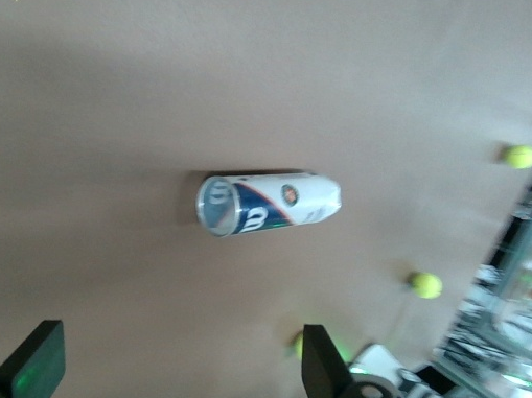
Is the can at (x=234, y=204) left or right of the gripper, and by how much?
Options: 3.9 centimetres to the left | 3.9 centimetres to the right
3.9 centimetres to the right
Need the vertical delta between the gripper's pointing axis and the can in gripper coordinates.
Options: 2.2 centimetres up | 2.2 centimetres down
2.2 centimetres up
